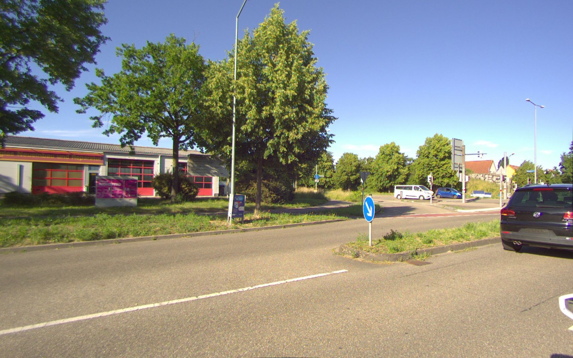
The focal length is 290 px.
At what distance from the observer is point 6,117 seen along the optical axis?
49.0 feet

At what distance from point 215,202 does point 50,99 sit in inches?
433

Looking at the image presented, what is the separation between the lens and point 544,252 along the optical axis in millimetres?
6973

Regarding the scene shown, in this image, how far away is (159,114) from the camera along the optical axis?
18.7 metres

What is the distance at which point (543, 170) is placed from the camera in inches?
2726

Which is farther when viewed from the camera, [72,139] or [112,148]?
[72,139]

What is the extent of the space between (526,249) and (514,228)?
1.55 m

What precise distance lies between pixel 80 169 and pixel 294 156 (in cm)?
2201

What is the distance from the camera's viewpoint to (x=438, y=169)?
2356 inches

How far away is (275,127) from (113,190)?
1027 cm

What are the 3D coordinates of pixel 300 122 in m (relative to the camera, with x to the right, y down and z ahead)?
(0.49, -2.28, 11.91)

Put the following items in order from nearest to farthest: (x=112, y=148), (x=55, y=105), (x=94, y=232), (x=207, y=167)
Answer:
(x=94, y=232), (x=55, y=105), (x=207, y=167), (x=112, y=148)

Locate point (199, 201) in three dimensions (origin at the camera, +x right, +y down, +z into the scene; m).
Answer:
(-5.83, 1.30, 19.23)

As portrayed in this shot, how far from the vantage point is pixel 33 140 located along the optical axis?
25.0 meters

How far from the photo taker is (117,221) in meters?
10.5

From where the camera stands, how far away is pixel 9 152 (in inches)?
919

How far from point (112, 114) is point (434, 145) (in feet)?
193

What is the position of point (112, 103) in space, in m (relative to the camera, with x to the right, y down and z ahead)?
(-10.23, -4.32, 17.10)

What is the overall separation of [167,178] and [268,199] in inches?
283

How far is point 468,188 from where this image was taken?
62183mm

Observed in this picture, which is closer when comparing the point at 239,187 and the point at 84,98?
the point at 84,98

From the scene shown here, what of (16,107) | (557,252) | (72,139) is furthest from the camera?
(72,139)

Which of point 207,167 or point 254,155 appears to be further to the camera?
point 207,167
